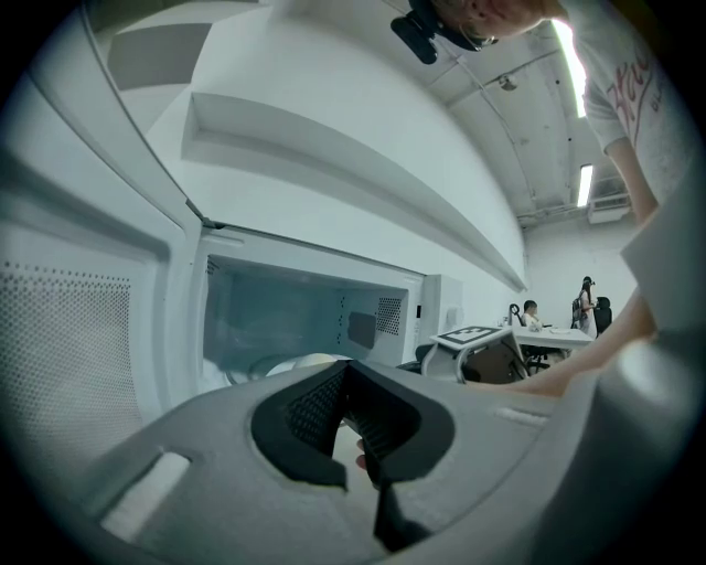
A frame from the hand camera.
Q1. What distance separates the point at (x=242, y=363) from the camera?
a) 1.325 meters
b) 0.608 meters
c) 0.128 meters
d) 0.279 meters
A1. d)

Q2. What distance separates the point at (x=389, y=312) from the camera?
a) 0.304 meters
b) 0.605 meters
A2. a)

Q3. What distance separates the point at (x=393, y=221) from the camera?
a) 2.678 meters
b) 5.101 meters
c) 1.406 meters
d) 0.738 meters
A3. d)

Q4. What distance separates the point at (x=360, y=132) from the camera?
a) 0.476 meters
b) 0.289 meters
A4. a)

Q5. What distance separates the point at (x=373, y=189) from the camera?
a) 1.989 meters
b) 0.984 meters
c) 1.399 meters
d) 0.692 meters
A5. d)

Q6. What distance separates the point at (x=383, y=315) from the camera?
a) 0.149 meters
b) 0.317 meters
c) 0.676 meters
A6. b)

